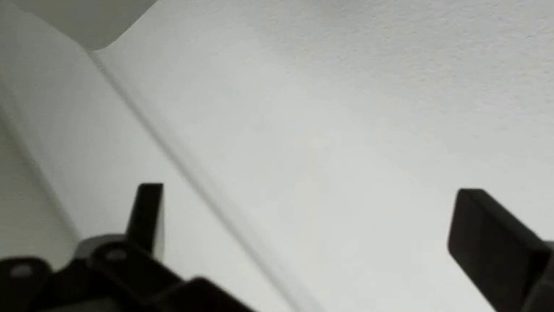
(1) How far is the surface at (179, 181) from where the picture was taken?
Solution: It's about 32.4 in away.
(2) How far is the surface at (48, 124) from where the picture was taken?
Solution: It's about 39.1 in away.
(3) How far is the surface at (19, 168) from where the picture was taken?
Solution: It's about 41.5 in away.
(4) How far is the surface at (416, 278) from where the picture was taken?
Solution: It's about 24.7 in away.
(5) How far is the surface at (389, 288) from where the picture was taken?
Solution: It's about 25.7 in away.
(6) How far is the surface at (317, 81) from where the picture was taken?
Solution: It's about 24.7 in away.
